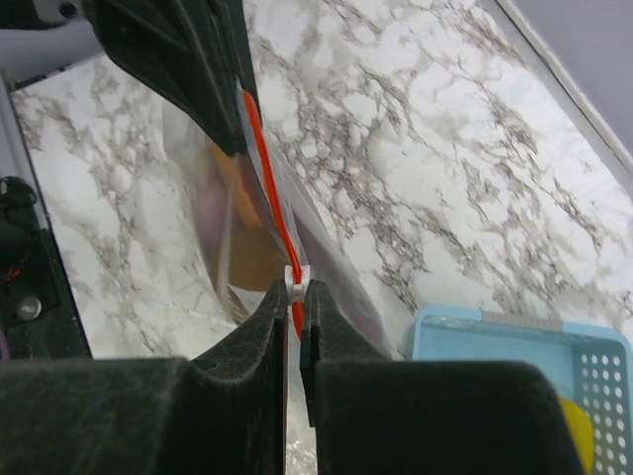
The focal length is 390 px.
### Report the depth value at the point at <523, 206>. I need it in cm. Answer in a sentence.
The z-distance from the camera to the point at <523, 206> is 50.2 cm.

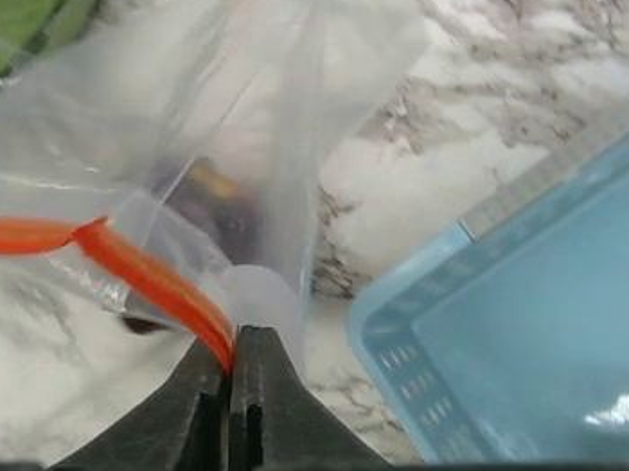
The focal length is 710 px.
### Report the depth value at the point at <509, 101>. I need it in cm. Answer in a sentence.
The z-distance from the camera to the point at <509, 101> is 36.3 cm.

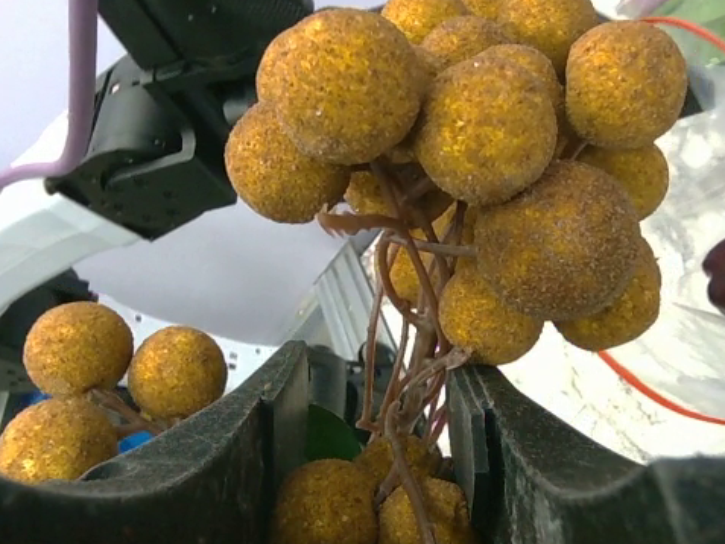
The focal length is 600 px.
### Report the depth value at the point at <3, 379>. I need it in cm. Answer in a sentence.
The z-distance from the camera to the point at <3, 379> is 44.1 cm.

